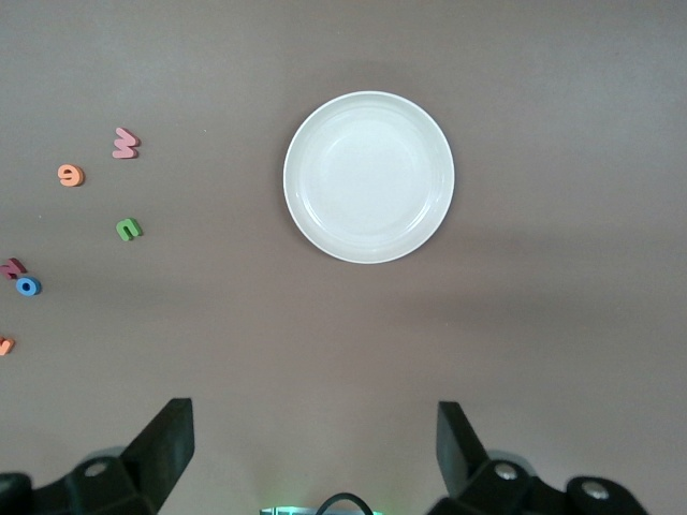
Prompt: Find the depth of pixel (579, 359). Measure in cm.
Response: about 57.2cm

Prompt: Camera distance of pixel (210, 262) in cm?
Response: about 53.5cm

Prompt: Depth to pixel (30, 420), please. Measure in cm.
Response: about 60.3cm

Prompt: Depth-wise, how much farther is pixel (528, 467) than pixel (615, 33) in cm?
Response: about 16.2cm

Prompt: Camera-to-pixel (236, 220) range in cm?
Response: about 51.9cm

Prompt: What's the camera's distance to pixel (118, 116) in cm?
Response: about 48.4cm

